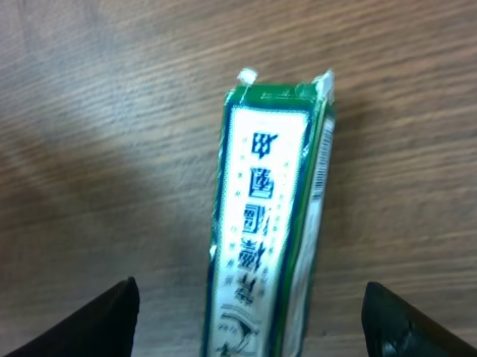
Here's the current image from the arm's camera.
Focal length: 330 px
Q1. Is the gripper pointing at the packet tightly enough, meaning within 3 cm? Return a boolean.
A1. false

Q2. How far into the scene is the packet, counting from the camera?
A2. It's 8.9 cm away.

